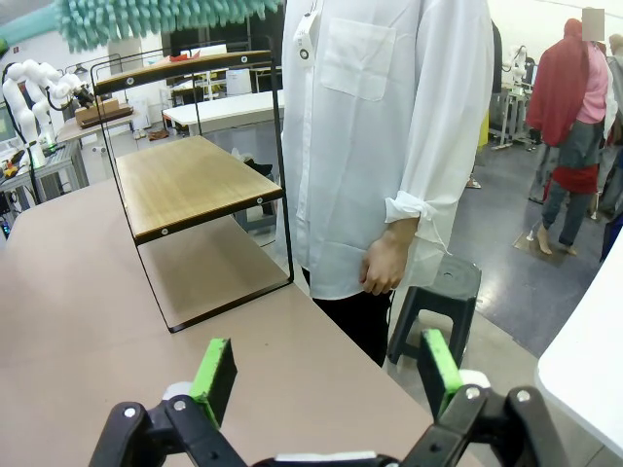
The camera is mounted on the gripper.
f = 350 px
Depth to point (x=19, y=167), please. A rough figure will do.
1.70 m.
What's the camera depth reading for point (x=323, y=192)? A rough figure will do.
0.63 m.
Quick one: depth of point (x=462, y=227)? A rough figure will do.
2.30 m.
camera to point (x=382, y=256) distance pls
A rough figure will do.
0.57 m.
